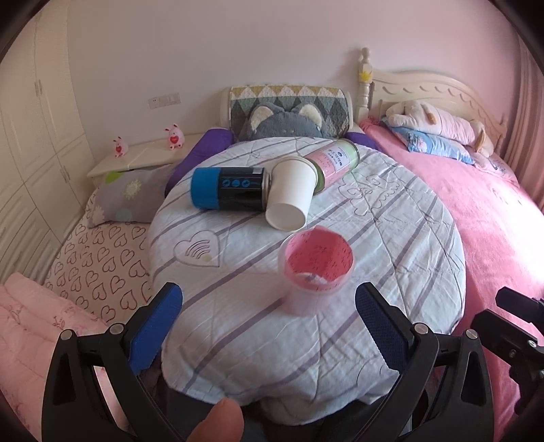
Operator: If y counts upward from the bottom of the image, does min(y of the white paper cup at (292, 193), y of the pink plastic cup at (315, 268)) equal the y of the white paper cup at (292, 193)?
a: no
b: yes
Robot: a: no
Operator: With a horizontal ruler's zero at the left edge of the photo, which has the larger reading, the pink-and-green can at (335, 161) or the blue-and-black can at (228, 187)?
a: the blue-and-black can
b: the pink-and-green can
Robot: b: the pink-and-green can
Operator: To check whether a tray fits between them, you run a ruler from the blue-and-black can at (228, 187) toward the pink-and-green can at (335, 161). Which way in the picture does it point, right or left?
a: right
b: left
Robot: a: right
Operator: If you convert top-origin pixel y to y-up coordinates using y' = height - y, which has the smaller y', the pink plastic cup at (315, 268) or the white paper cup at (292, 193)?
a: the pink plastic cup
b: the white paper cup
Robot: a: the pink plastic cup
